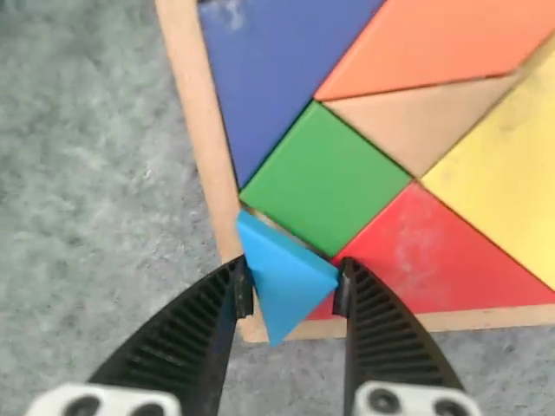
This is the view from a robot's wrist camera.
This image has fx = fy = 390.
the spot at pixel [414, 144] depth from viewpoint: 0.11 meters
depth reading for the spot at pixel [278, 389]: 0.17 meters
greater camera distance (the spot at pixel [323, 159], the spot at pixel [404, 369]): the spot at pixel [323, 159]
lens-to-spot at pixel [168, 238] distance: 0.14 meters
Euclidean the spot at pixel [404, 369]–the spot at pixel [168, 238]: 0.09 meters
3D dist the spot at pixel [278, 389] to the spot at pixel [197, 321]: 0.09 meters
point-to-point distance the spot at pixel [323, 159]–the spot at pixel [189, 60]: 0.04 meters
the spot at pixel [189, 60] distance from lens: 0.10 meters
